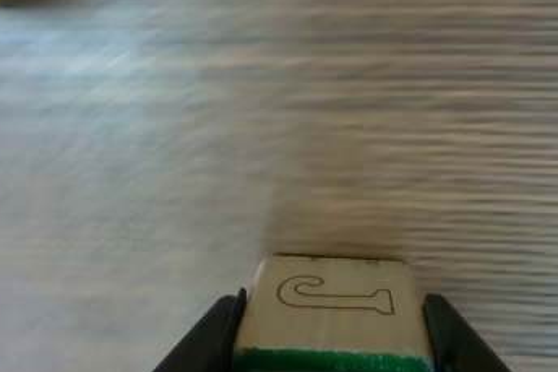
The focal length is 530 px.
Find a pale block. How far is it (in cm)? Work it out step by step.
Position in the image: (331, 353)
Edges: (237, 338), (427, 338)
Span in pixels = 427 − 237 = 190 px
Actual span ≈ 2.8 cm
Distance = focal length × actual span / span in pixels = 530 × 2.8 / 190 = 7.8 cm
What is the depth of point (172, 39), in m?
0.10
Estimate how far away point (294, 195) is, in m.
0.10
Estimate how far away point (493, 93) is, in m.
0.10
